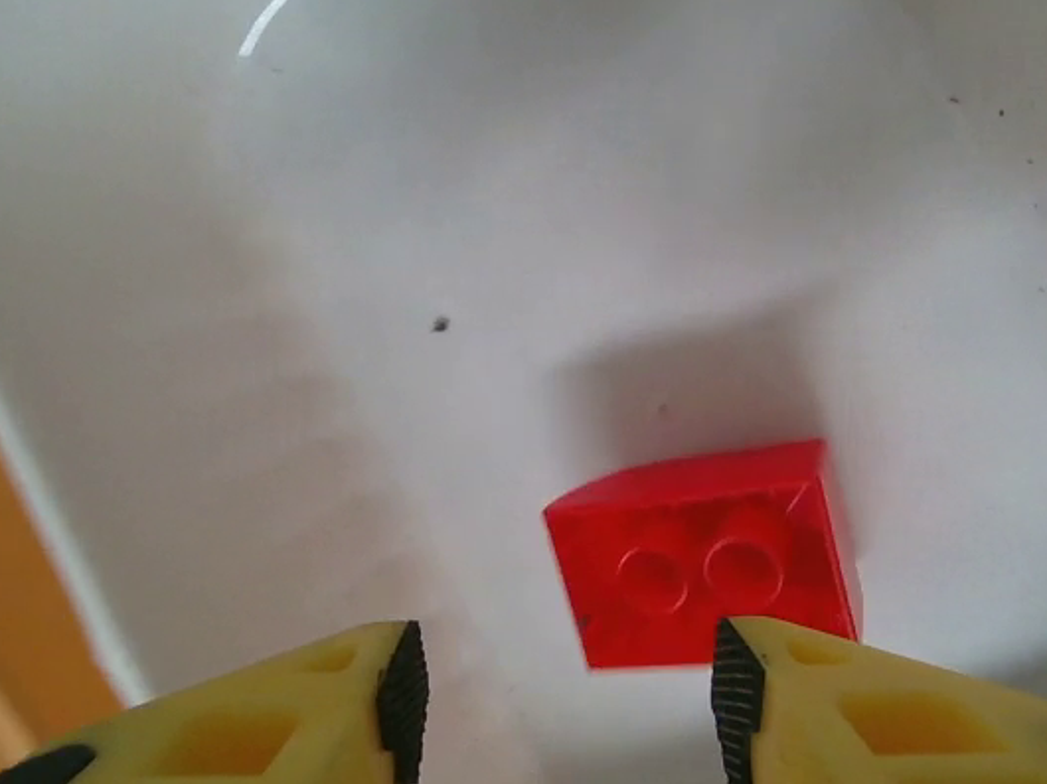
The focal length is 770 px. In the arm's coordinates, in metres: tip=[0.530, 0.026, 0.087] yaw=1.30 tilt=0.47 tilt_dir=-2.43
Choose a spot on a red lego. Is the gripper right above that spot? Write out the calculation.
Red lego: at (714, 555)
Where the gripper would land: (657, 535)
Offset right in the picture ≈ 0.010 m
Offset up in the picture ≈ -0.001 m
Picture right, in the arm's axes = (cos(yaw), sin(yaw)) = (cos(1.30), sin(1.30)) = (0.267, 0.964)
Picture up, in the arm's axes = (-sin(yaw), cos(yaw)) = (-0.964, 0.267)
Move = offset right · picture right + offset up · picture up = 0.010 · (0.267, 0.964) + (-0.001) · (-0.964, 0.267) = (0.004, 0.009) m
Goal = tip + move = (0.530, 0.026) + (0.004, 0.009) = (0.534, 0.035) m
Distance to move = √(0.004² + 0.009²) = 0.010 m
Lined up (within 0.02 m)? 0.010 < 0.02, so yes
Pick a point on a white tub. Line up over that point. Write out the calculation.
White tub: at (615, 184)
Where the gripper would land: (657, 535)
Offset right in the picture ≈ -0.014 m
Offset up in the picture ≈ 0.058 m
Picture right, in the arm's axes = (cos(yaw), sin(yaw)) = (cos(1.30), sin(1.30)) = (0.267, 0.964)
Picture up, in the arm's axes = (-sin(yaw), cos(yaw)) = (-0.964, 0.267)
Move = offset right · picture right + offset up · picture up = -0.014 · (0.267, 0.964) + 0.058 · (-0.964, 0.267) = (-0.060, 0.002) m
Goal = tip + move = (0.530, 0.026) + (-0.060, 0.002) = (0.470, 0.028) m
Distance to move = √((-0.060)² + 0.002²) = 0.060 m
Lined up before the move (within 0.02 m)? 0.060 ≥ 0.02, so no
